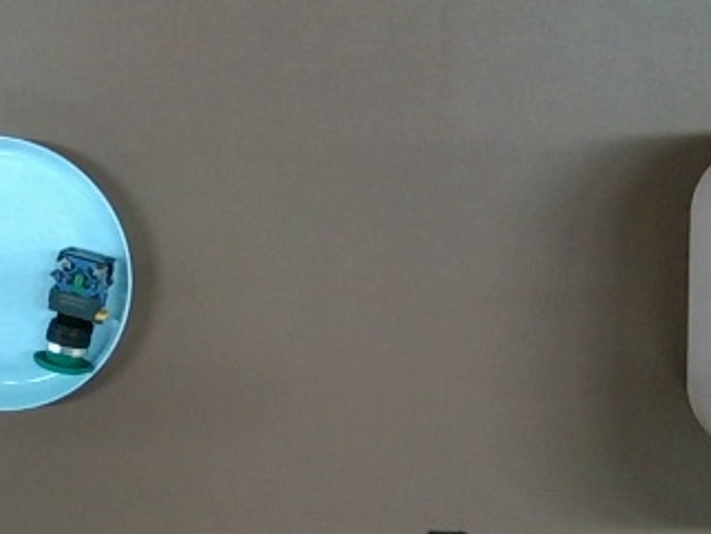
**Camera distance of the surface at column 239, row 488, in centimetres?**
The surface at column 239, row 488 sits about 58.6 cm away.

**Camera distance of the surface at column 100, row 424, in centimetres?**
The surface at column 100, row 424 sits about 57.5 cm away.

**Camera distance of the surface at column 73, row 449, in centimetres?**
The surface at column 73, row 449 sits about 57.8 cm away.

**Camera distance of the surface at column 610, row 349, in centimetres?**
The surface at column 610, row 349 sits about 57.7 cm away.

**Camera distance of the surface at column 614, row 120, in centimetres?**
The surface at column 614, row 120 sits about 55.1 cm away.

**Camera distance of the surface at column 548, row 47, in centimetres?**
The surface at column 548, row 47 sits about 54.2 cm away.

